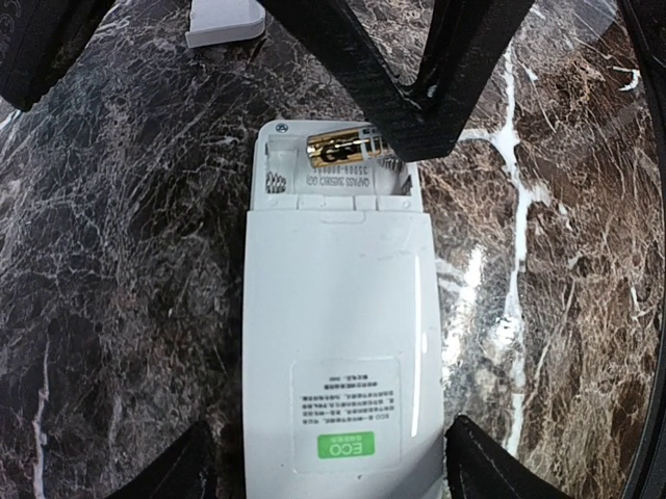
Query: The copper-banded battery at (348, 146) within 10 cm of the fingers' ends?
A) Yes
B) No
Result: A)
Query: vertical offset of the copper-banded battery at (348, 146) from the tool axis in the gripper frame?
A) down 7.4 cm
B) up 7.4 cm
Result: B)
